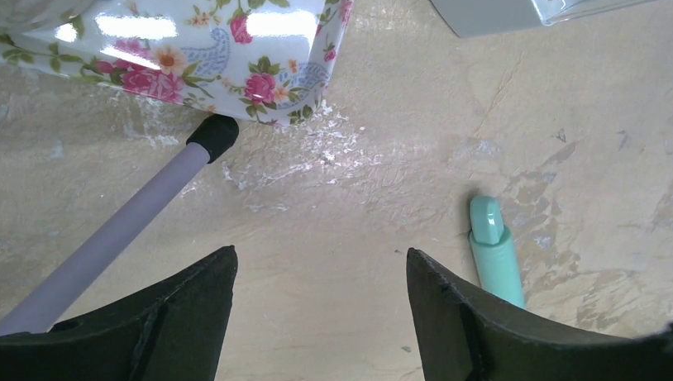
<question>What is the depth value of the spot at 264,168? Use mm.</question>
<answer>224</answer>
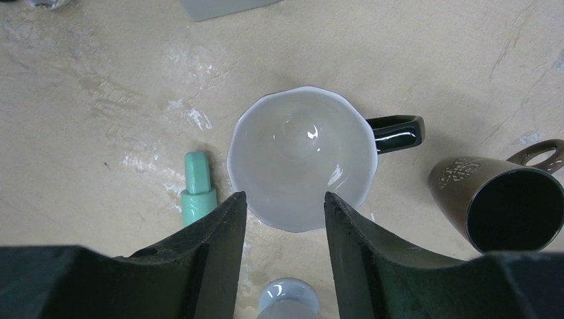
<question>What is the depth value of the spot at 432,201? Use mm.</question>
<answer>282</answer>
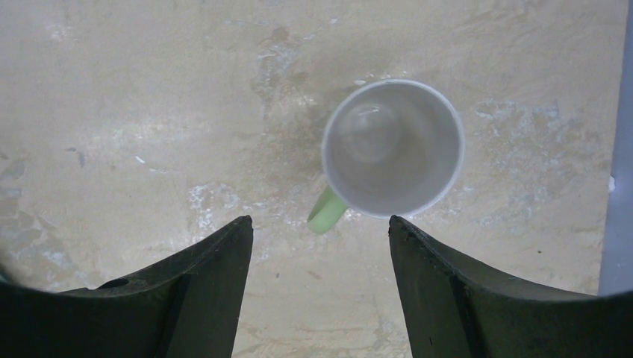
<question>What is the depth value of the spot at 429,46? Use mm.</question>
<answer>264</answer>
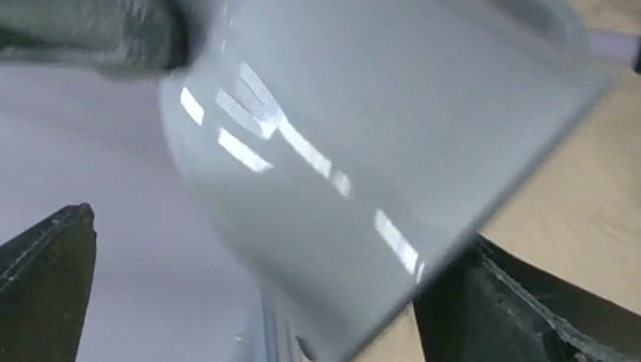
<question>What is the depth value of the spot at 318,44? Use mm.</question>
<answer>117</answer>
